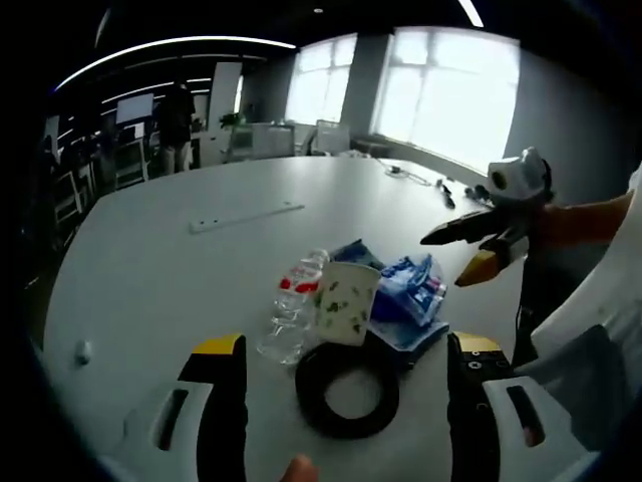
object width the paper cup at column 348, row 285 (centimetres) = 5
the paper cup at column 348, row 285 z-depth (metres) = 0.21
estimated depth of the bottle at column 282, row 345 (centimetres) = 22
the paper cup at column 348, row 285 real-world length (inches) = 3
